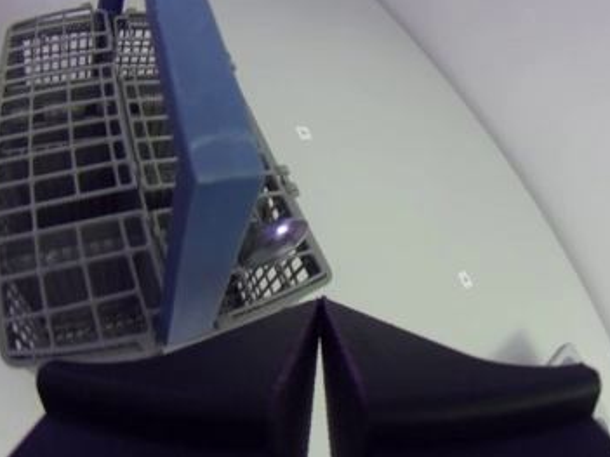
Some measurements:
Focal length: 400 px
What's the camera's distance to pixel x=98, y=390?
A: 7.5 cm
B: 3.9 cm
B
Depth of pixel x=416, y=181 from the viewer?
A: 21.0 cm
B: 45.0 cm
B
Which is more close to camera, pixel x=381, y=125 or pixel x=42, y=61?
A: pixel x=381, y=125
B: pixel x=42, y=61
B
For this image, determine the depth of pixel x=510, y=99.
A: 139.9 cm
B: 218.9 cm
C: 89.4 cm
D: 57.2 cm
D
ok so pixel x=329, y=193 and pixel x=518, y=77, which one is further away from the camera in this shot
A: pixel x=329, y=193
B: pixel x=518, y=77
B
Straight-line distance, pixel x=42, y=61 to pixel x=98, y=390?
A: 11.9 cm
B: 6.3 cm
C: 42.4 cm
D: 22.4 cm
D
